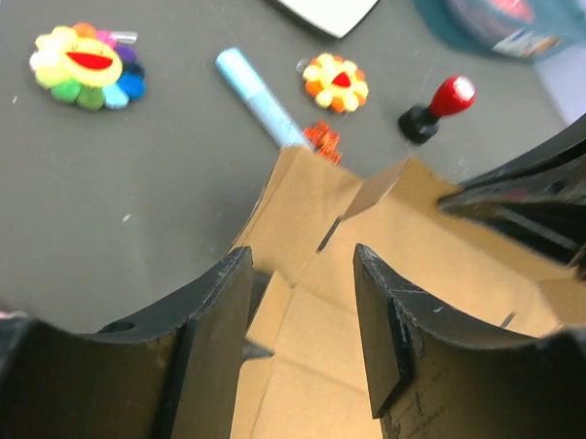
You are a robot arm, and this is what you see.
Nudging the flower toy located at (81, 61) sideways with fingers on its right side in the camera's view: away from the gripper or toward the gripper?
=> away from the gripper
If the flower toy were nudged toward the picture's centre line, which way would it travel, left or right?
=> right
